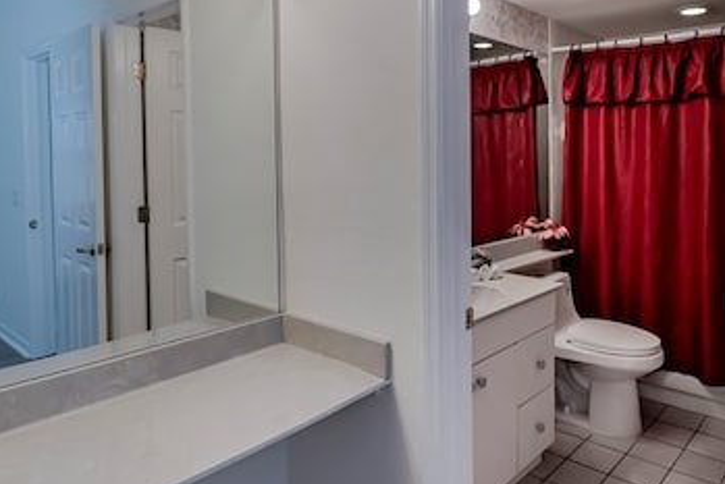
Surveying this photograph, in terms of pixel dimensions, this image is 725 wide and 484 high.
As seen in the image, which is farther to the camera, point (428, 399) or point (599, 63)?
point (599, 63)

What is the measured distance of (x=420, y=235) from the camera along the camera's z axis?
4.49 ft

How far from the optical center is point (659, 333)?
269cm

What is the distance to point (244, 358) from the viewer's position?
5.87 feet

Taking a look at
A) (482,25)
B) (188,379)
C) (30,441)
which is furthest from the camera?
(482,25)

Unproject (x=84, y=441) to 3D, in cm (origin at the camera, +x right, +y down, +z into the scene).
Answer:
(-60, 43, 139)

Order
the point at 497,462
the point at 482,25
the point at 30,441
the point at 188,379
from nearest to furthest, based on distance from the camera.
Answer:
the point at 30,441 → the point at 188,379 → the point at 497,462 → the point at 482,25

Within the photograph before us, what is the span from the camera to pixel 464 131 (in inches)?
52.0

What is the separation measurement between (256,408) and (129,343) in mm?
446

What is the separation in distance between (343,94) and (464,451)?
3.46 ft

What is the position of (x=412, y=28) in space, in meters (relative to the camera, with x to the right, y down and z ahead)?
(0.14, -0.56, 1.30)

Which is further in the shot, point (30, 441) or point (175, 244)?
point (175, 244)

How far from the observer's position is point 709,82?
7.42 feet

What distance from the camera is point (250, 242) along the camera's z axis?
6.06 feet

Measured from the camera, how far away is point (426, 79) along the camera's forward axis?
4.20ft

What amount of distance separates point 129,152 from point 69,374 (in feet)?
2.07

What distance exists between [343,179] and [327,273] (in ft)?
0.99

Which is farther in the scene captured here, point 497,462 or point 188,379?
point 497,462

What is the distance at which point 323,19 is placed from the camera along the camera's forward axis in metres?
1.55

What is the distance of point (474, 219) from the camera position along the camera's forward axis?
258 centimetres

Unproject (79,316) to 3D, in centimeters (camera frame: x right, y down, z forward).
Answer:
(-73, 18, 162)

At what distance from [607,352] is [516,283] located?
577 mm

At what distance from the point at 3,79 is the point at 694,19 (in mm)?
3417
